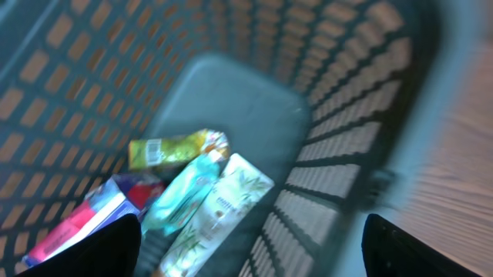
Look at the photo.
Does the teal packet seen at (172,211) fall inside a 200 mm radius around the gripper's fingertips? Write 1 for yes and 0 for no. 0
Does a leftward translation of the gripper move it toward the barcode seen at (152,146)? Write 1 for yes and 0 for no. 1
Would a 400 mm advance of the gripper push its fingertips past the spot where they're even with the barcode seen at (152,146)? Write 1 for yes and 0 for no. 1
